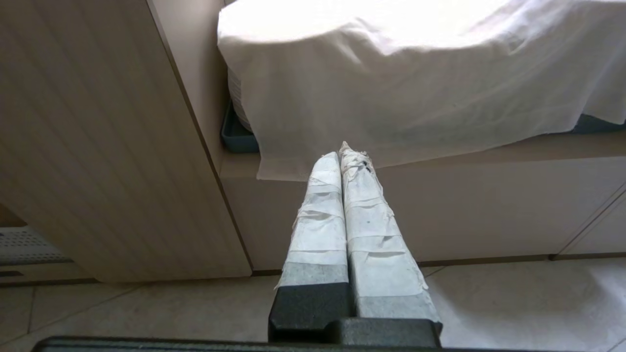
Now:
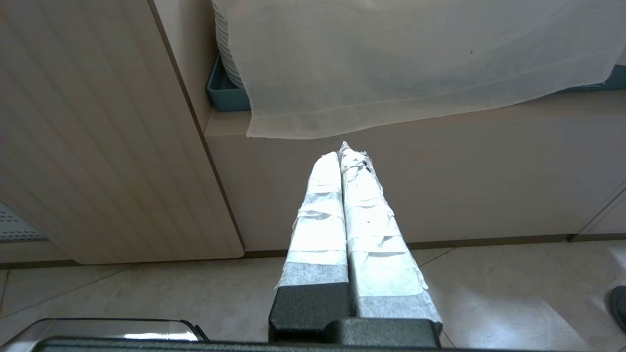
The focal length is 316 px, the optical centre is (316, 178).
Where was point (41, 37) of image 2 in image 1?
[86, 107]
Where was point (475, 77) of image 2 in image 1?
[459, 125]
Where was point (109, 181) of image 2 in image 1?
[133, 214]
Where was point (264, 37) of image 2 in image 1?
[272, 95]
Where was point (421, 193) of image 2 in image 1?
[413, 221]
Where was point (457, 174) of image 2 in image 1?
[444, 205]
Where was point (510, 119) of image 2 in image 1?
[490, 160]
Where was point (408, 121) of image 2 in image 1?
[399, 163]
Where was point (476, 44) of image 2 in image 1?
[459, 99]
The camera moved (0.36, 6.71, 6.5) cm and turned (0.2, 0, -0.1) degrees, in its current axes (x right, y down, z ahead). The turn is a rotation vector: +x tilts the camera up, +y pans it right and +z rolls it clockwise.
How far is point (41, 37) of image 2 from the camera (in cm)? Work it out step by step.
In image 1: (86, 107)
Lens distortion: small
Without the rotation = (86, 107) rotated by (-0.2, 0, 0.1) degrees = (86, 108)
Parallax in y = 108 - 37 = 71 px
Pixels from centre = 108 - 178 = -70 px
Depth = (focal length * move down - pixels from centre * move ahead) / parallax = (316 * 6.71 - (-70) * 6.5) / 71 = (2120.36 - (-455)) / 71 = 2575.36 / 71 = 36.3 cm
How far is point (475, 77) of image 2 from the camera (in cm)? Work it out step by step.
In image 1: (459, 125)
Lens distortion: small
Without the rotation = (459, 125) rotated by (-0.2, 0, 0.1) degrees = (459, 126)
Parallax in y = 126 - 77 = 49 px
Pixels from centre = 126 - 178 = -52 px
Depth = (focal length * move down - pixels from centre * move ahead) / parallax = (316 * 6.71 - (-52) * 6.5) / 49 = (2120.36 - (-338)) / 49 = 2458.36 / 49 = 50.2 cm
